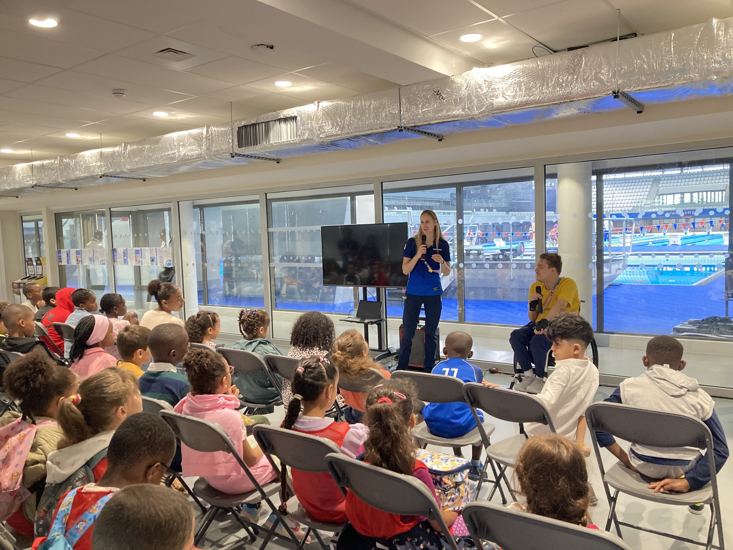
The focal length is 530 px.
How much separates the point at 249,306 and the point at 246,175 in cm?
234

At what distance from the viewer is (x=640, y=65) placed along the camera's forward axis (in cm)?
352

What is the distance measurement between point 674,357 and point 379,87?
358cm

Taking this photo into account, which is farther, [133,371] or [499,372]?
[499,372]

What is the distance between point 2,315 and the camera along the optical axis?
4.54 m

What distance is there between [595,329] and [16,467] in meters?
5.00

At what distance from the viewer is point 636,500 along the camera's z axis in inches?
120

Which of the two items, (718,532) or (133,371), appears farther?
(133,371)

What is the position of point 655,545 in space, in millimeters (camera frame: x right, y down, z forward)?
(1392, 1301, 2574)

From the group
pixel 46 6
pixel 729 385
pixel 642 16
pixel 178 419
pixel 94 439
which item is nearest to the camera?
pixel 94 439

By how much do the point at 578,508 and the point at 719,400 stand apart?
165 inches

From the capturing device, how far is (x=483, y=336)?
6.12m

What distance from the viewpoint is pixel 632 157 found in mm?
5039

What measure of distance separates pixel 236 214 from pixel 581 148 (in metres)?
5.22

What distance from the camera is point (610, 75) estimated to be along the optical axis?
3.61 m

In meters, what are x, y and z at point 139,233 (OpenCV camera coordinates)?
(-4.10, -0.75, 9.67)

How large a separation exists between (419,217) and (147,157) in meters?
3.40

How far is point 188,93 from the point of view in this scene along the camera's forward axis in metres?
5.03

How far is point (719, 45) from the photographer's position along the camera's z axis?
3246 millimetres

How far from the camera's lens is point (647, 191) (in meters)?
5.02

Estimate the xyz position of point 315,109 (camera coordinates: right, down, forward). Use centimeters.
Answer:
(-49, -159, 513)

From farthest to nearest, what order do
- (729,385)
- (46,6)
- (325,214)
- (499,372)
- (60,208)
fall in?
(60,208)
(325,214)
(499,372)
(729,385)
(46,6)

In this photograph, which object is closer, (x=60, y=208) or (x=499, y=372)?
(x=499, y=372)
